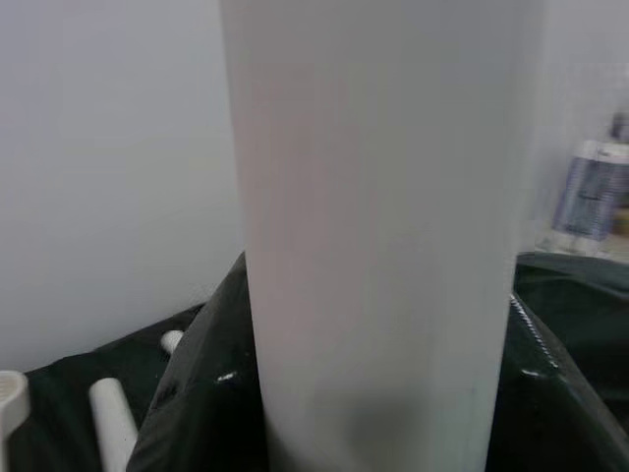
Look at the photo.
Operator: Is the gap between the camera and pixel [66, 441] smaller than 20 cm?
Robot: no
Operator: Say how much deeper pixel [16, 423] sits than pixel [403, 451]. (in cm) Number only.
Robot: 36.8
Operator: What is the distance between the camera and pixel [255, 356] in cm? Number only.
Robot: 6.1
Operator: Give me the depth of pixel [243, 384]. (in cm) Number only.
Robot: 5.8
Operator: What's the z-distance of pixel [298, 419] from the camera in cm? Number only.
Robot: 5.7
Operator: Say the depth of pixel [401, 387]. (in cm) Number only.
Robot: 5.6
